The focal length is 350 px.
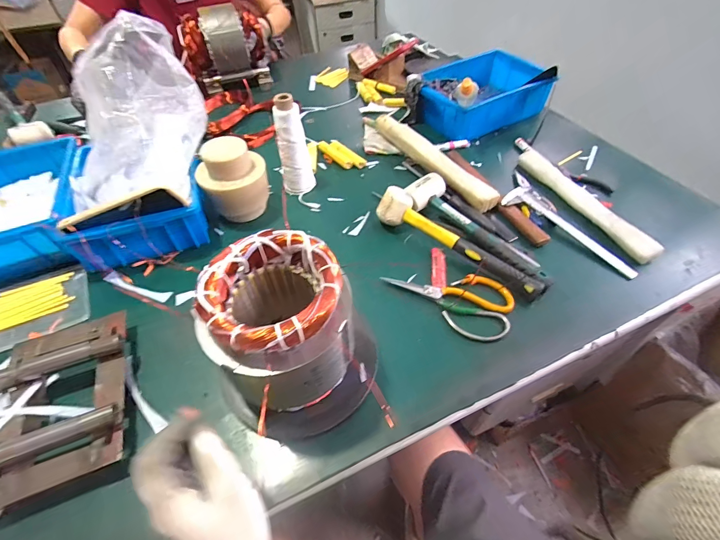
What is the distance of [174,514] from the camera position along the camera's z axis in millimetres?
259

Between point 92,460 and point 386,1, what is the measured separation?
2.759 m

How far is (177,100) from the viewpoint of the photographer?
22.92 inches

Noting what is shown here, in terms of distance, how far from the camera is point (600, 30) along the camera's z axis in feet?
3.921

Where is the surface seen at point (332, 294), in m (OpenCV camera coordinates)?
(-0.024, 0.022, 0.315)

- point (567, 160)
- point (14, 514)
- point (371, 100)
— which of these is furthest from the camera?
point (371, 100)

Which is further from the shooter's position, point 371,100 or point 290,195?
point 371,100

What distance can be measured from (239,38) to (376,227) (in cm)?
68.9

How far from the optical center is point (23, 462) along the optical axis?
37.0cm

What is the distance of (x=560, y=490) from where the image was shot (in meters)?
1.013

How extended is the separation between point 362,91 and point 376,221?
50.1cm

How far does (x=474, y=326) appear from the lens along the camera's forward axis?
1.579 ft

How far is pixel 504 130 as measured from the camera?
821 millimetres

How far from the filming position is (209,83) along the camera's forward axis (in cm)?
97.5

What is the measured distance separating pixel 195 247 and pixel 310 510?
2.755ft

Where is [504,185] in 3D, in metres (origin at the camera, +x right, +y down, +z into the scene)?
(0.288, -0.169, 0.704)

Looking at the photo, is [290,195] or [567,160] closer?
[290,195]

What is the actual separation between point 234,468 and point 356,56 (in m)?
1.039

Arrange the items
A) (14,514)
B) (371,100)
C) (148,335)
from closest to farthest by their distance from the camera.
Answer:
(14,514) → (148,335) → (371,100)

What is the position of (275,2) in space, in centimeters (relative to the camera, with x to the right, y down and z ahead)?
(-28.1, -88.7, 117.0)

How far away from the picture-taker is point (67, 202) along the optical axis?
55.3cm

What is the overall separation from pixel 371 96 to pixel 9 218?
2.580ft

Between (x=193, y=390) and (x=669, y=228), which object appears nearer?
(x=193, y=390)
